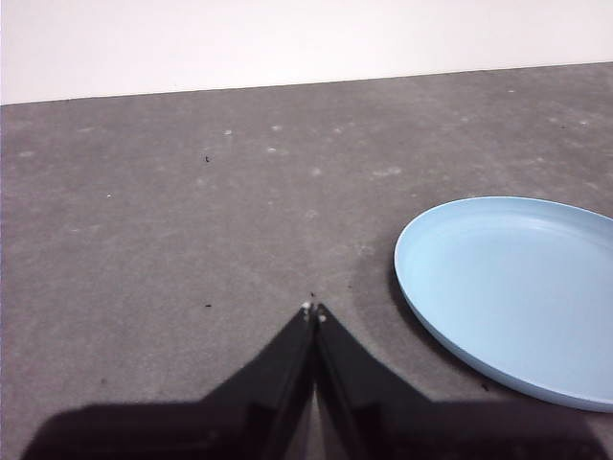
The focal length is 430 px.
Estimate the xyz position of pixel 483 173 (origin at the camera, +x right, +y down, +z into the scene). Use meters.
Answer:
(0.182, -0.061, 0.468)

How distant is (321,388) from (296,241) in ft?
0.836

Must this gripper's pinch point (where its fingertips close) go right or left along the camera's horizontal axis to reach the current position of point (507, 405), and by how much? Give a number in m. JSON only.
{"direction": "right", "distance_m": 0.024}

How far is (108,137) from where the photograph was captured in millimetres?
551

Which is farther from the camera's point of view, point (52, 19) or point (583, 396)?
point (52, 19)

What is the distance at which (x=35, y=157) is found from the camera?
0.501 m

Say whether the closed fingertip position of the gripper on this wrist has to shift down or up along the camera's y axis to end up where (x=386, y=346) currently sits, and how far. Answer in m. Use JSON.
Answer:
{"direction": "down", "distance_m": 0.042}

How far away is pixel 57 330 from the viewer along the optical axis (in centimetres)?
28.1

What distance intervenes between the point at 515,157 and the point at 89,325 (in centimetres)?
46.1

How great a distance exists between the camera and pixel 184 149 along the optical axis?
51.9 centimetres

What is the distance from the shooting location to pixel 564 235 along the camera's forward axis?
354mm

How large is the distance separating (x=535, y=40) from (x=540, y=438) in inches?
36.43

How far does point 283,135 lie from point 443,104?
0.861 ft

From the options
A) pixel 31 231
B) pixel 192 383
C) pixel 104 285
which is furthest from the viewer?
pixel 31 231

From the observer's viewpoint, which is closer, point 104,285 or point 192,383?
point 192,383

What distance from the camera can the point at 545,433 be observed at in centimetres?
5.2

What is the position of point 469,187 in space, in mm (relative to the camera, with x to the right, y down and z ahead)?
(159, -44, 443)

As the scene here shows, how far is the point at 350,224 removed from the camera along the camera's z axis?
0.385 m

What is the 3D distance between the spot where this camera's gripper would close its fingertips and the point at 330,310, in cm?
17.5

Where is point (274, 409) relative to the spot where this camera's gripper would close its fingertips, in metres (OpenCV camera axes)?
(-0.008, 0.001, -0.050)

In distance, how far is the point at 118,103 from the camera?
2.161 feet

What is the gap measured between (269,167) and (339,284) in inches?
8.24

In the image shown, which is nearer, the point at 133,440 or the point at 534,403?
the point at 133,440

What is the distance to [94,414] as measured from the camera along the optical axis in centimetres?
5.6

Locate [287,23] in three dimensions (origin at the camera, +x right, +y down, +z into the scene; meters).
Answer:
(-0.041, -0.329, 0.693)

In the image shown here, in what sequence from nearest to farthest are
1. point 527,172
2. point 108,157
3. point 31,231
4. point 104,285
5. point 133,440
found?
1. point 133,440
2. point 104,285
3. point 31,231
4. point 527,172
5. point 108,157

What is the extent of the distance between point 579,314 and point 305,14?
59.9cm
